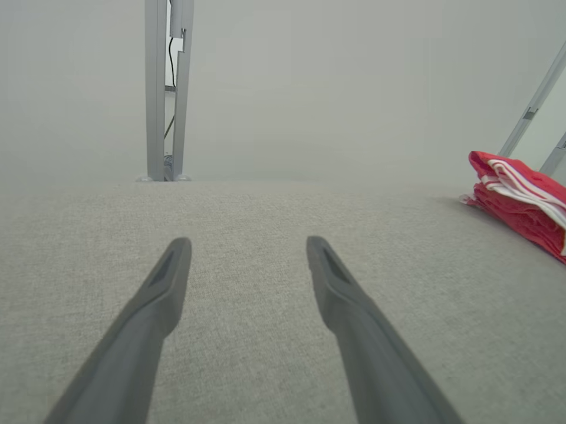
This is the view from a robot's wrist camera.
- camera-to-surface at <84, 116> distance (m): 0.436
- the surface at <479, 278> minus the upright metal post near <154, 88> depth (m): -0.217
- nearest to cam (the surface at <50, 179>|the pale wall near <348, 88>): surface at <50, 179>
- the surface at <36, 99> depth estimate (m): 0.396
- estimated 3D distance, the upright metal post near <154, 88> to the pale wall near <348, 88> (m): 0.390
